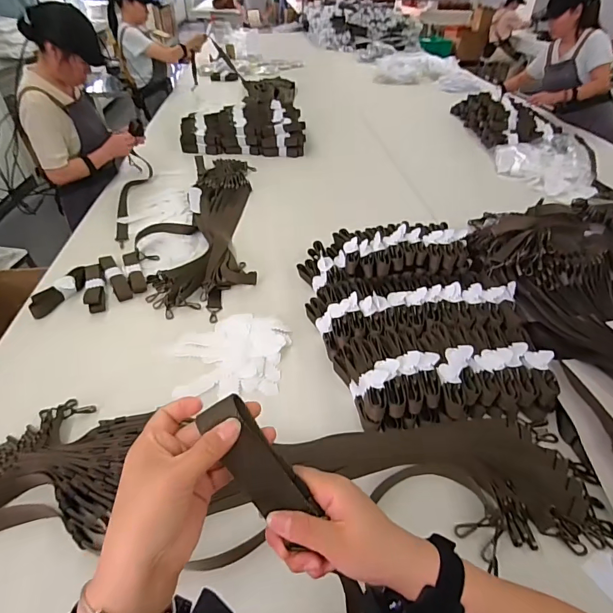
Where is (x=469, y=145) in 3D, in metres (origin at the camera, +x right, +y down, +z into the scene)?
(0.869, -0.861, 2.110)

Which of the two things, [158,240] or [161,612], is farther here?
[158,240]

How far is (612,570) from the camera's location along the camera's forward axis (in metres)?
0.591

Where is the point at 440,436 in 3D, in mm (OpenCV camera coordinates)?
(258, 250, 757)

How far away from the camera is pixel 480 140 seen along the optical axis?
2161mm

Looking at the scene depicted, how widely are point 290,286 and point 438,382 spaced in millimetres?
495

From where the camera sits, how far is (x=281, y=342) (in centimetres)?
94.6

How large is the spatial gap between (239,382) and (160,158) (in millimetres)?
1328

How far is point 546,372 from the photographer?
794 mm

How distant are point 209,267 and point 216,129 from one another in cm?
114.2

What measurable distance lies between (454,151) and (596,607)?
6.552ft

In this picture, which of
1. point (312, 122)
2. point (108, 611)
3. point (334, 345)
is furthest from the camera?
point (312, 122)

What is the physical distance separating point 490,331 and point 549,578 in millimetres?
462

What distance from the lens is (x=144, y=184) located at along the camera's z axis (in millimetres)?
1605

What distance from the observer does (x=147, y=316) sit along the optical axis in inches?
40.27

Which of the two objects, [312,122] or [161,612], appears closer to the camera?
[161,612]

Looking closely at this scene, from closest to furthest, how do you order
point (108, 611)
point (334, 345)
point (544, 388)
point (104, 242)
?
point (108, 611)
point (544, 388)
point (334, 345)
point (104, 242)

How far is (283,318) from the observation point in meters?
1.011

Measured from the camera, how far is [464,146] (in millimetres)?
2109

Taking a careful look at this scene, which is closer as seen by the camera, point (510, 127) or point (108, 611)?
point (108, 611)

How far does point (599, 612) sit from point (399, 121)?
257.4cm

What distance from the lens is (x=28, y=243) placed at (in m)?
2.115

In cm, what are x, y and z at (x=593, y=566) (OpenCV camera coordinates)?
(43.5, 39.3, 59.7)
